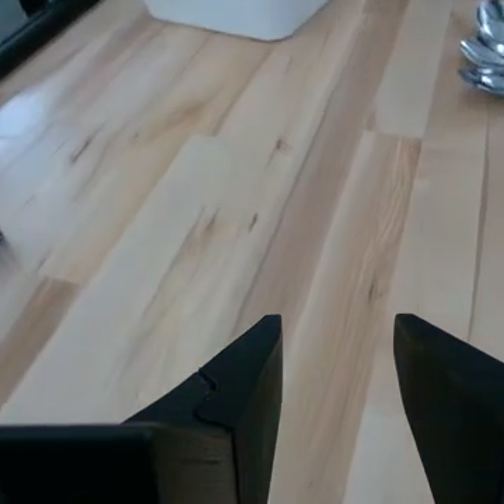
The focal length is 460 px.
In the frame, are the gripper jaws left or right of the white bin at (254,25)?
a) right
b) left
a

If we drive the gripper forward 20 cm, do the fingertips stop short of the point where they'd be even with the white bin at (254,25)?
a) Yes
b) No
a

